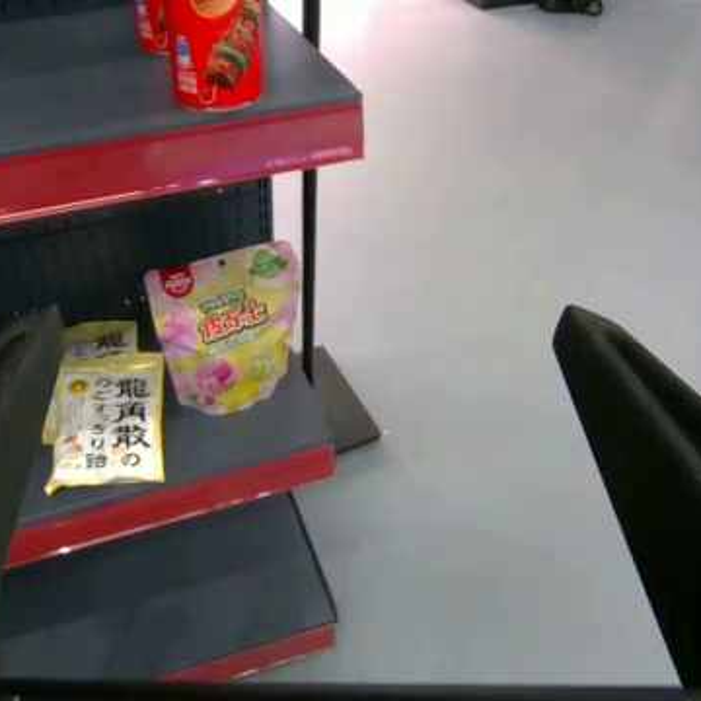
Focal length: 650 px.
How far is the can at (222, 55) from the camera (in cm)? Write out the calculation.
Real size ≈ 6.3 cm
Endpoints: (170, 55), (261, 55)
Apparent size = 261 - 170 = 91 px
Depth = focal length × real size / apparent size = 650 × 6.3 / 91 = 45.0 cm
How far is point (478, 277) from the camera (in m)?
1.936
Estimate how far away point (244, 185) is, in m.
0.861
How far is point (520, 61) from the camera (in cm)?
294.6
